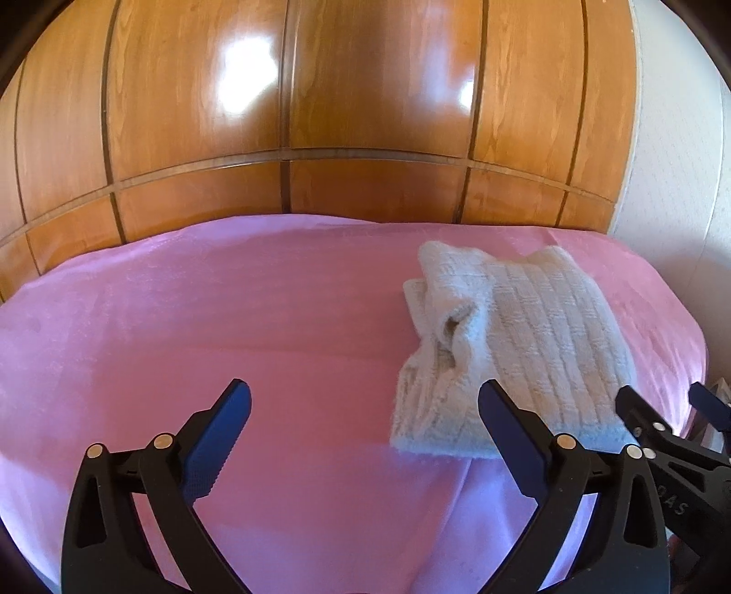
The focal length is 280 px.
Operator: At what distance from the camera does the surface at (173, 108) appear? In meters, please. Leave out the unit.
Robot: 0.328
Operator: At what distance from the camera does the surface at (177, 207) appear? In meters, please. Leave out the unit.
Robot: 0.454
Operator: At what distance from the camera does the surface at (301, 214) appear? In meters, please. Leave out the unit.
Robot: 0.535
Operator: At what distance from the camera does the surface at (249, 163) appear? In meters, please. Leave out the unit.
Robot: 0.450
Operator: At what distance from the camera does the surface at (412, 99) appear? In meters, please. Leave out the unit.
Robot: 0.437
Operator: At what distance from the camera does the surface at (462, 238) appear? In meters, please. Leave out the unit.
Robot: 0.518
